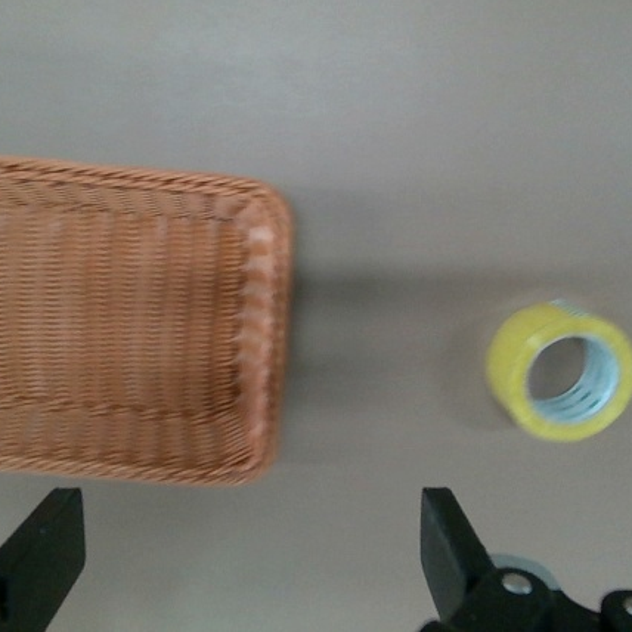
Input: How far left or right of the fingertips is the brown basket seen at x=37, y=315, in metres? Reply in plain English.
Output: Relative to the jaws, the side-to-side position of the brown basket seen at x=37, y=315 is 0.204 metres left.
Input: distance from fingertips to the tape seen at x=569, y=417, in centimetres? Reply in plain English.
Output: The gap between the jaw tips and the tape seen at x=569, y=417 is about 40.8 centimetres.
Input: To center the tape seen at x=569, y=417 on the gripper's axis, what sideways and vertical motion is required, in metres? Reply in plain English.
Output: The alignment correction needed for the tape seen at x=569, y=417 in the gripper frame is 0.247 metres right and 0.079 metres down.
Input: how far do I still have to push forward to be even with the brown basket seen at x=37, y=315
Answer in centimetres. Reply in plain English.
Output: The forward offset of the brown basket seen at x=37, y=315 from the gripper's fingertips along the gripper's axis is 32.0 centimetres.
